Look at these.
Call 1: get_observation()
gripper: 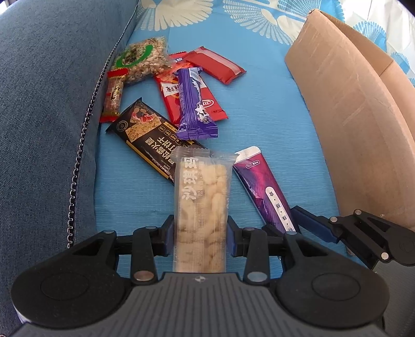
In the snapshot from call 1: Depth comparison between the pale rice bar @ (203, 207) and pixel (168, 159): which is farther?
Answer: Pixel (168, 159).
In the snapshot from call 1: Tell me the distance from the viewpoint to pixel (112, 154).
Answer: 19.2cm.
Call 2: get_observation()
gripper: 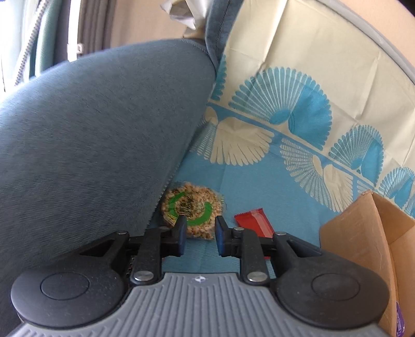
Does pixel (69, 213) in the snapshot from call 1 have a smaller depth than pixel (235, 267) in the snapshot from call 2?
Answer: Yes.
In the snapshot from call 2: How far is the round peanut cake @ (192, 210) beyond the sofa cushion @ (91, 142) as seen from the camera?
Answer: 13.7cm.
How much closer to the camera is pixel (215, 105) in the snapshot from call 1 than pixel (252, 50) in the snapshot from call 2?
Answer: 14.5cm.
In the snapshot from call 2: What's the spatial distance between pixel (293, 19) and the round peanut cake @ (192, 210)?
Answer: 48.0cm.
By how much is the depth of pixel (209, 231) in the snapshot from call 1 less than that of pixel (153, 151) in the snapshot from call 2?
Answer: 2.4cm.
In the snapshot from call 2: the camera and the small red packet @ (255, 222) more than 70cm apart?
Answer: No.
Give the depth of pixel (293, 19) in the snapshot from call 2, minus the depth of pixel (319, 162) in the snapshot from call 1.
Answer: 9.2cm.
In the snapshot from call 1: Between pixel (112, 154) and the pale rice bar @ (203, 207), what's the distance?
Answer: 12.2cm.
